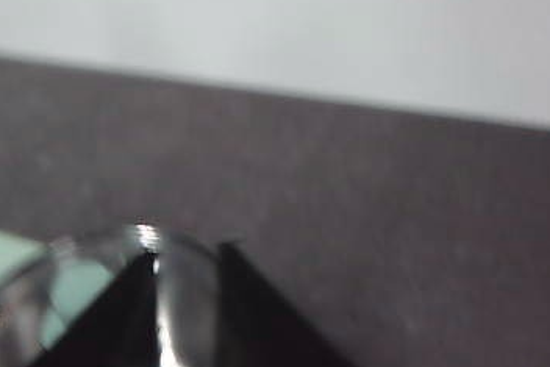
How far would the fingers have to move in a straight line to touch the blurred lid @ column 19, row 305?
11.9in
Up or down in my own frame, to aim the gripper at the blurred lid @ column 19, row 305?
down
